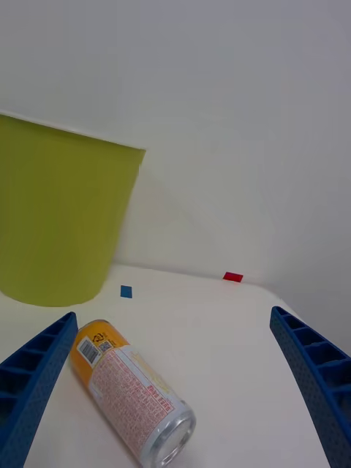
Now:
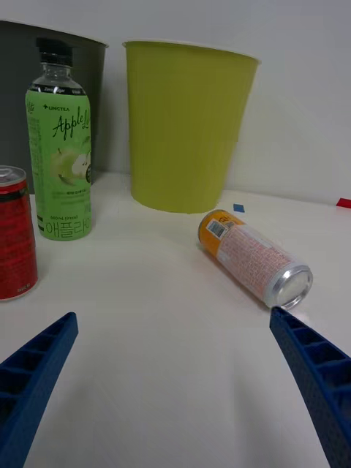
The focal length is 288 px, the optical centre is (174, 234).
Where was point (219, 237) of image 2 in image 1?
[91, 363]
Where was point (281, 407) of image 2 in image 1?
out of view
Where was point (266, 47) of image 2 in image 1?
[155, 130]
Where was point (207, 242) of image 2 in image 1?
[77, 366]
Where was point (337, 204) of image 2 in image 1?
[223, 277]
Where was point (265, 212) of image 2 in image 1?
[155, 295]
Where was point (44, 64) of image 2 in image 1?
out of view
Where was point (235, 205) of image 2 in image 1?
[122, 288]
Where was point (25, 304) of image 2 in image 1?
out of view
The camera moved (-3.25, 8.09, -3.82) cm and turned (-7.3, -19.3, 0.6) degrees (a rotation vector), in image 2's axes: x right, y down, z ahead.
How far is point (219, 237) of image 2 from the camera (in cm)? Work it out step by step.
In image 1: (91, 363)
Lens distortion: small
With the camera's turn undone = (91, 363) rotated by (7.3, 19.3, -0.6) degrees = (193, 317)
Disparity in y = 317 - 237 = 80 px
Pixels from centre = 317 - 234 = 83 px
Depth = (focal length * move down - pixels from centre * move ahead) / disparity = (288 * 8.09 - 83 * (-3.82)) / 80 = (2329.92 - (-317.06)) / 80 = 2646.98 / 80 = 33.1 cm
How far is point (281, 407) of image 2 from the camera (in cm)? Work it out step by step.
In image 1: out of view, so can't triangulate
Depth by eye: about 19.2 cm
